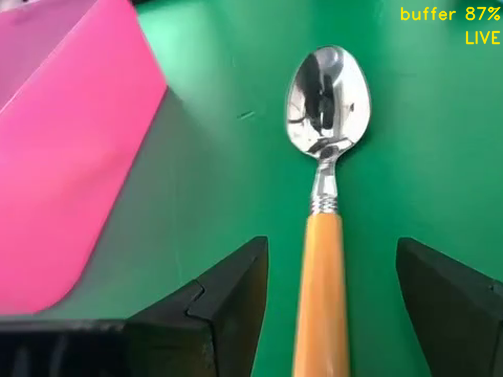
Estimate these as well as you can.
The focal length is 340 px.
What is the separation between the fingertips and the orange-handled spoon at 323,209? That's about 2.1 cm.
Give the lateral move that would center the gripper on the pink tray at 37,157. Best guess: 12.0 cm to the left.
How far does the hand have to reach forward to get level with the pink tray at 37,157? About 3.8 cm along the axis.
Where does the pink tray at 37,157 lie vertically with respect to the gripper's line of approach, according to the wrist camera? Target offset 2.1 cm up.
